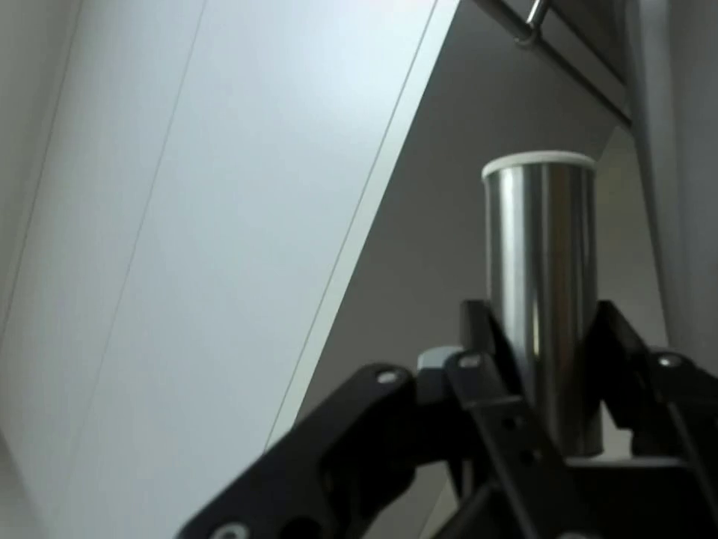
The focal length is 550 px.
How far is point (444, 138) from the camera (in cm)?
42.4
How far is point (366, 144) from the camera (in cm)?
41.9
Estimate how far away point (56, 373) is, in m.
0.74
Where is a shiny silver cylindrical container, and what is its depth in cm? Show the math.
Position in the image: (540, 215)
Edges: (491, 305), (596, 302)
Span in the image = sqrt((596 - 491)**2 + (305 - 302)**2) = 105 px
Actual span ~ 2.8 cm
Depth = focal length * actual span / span in the image = 550 * 2.8 / 105 = 14.7 cm
